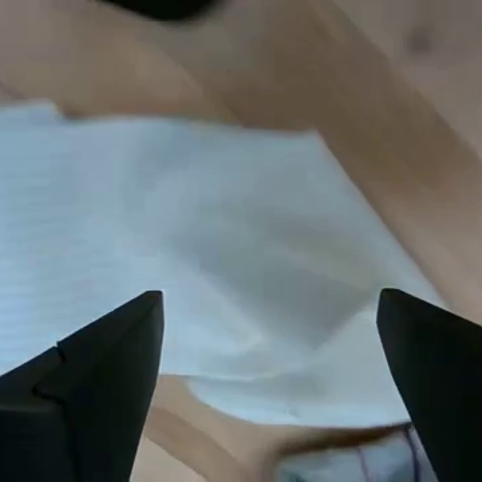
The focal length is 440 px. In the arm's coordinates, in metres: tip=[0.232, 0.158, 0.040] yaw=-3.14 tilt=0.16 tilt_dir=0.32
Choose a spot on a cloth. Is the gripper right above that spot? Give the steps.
Cloth: pixel (11, 218)
Where the gripper would land: (290, 242)
Gap right in the image ≈ -0.103 m
Gap up in the image ≈ 0.003 m
Image right, in the arm's axes = (cos(yaw), sin(yaw)) = (cos(-3.14), sin(-3.14)) = (-1.000, -0.002)
Image up, in the arm's axes = (-sin(yaw), cos(yaw)) = (0.002, -1.000)
Move = gap right × image right + gap up × image up = -0.103 × (-1.000, -0.002) + 0.003 × (0.002, -1.000) = (0.103, -0.003) m
Target = tip + move = (0.232, 0.158) + (0.103, -0.003) = (0.335, 0.155) m
Distance to move = √(0.103² + (-0.003)²) = 0.103 m
Lined up (within 0.02 m)? 0.103 ≥ 0.02, so no
